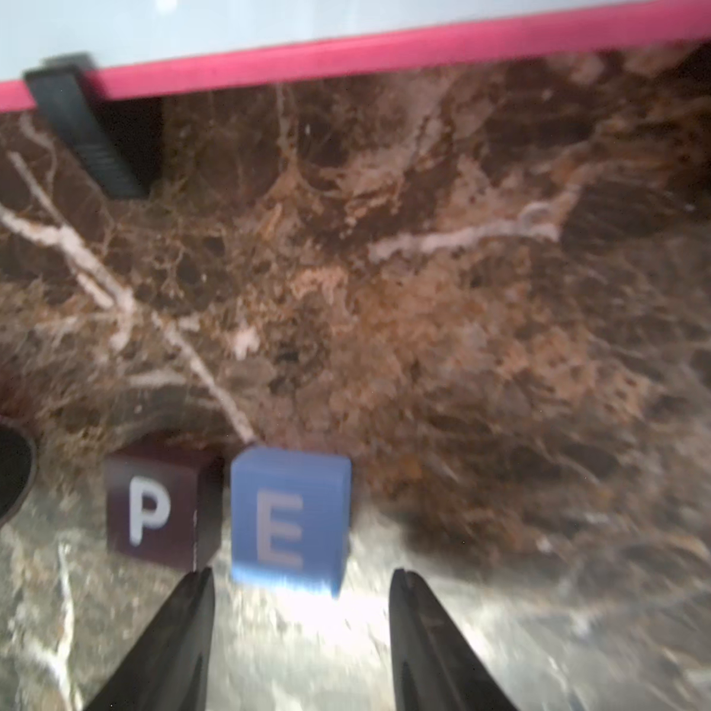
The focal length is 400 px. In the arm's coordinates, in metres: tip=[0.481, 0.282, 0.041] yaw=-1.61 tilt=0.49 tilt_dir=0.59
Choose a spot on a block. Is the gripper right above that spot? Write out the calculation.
Block: at (290, 499)
Going straight down, the gripper lands at: (308, 575)
Gap right in the picture ≈ -0.006 m
Gap up in the picture ≈ 0.019 m
Picture right, in the arm's axes = (cos(yaw), sin(yaw)) = (cos(-1.61), sin(-1.61)) = (-0.039, -0.999)
Picture up, in the arm's axes = (-sin(yaw), cos(yaw)) = (0.999, -0.039)
Move = gap right × picture right + gap up × picture up = -0.006 × (-0.039, -0.999) + 0.019 × (0.999, -0.039) = (0.019, 0.005) m
New position = tip + move = (0.481, 0.282) + (0.019, 0.005) = (0.500, 0.287) m
Distance to move = √(0.019² + 0.005²) = 0.01965 m
Lined up (within 0.02 m)? 0.01965 < 0.02, so yes
